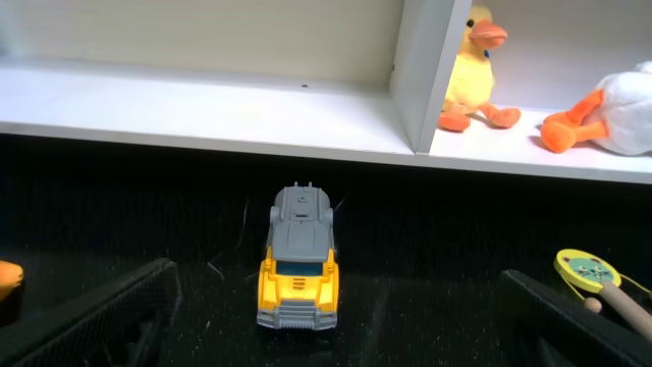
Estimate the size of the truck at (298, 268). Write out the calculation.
Actual span: about 10.6 cm
Edge pixels: (297, 328), (301, 186)
Apparent span = sqrt((301 - 297)^2 + (328 - 186)^2) = 142 px
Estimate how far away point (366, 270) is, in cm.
29.8
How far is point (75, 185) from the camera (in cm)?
37.5
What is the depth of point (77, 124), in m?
0.30
